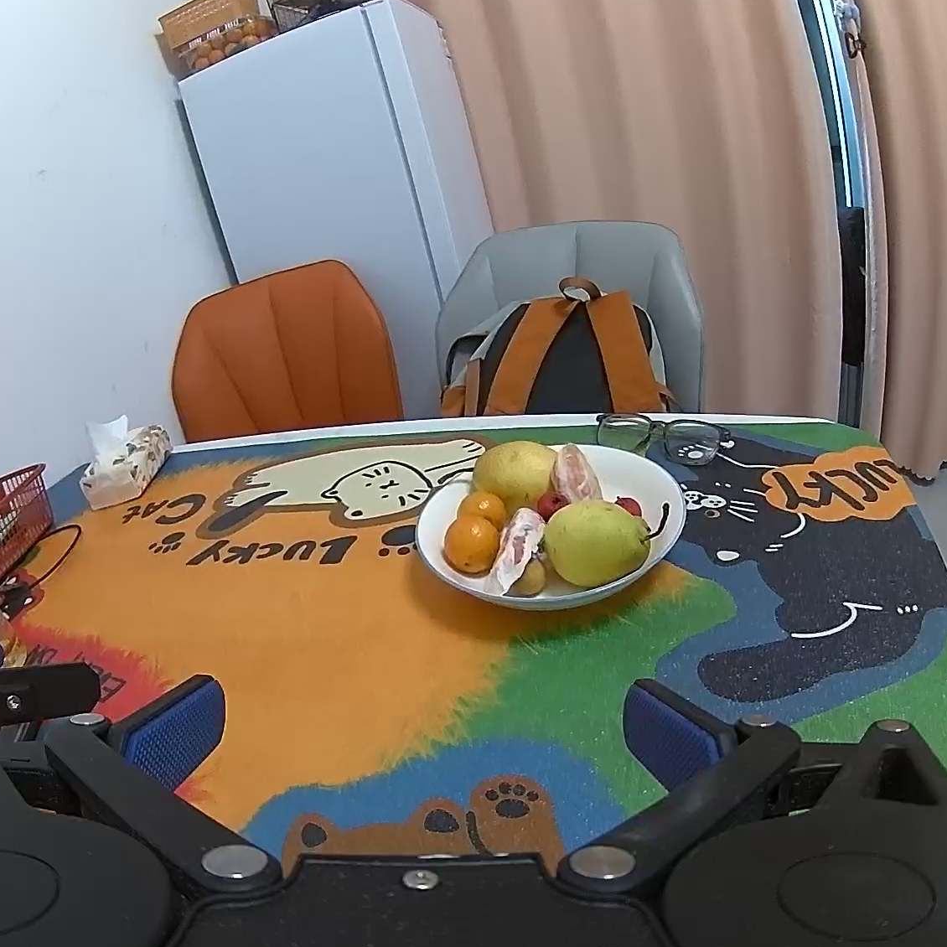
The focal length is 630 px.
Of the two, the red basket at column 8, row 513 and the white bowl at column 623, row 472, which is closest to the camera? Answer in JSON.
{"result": "white bowl"}
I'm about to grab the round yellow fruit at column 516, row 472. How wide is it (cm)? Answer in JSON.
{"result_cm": 6.5}
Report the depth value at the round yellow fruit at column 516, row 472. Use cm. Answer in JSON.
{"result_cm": 49.2}
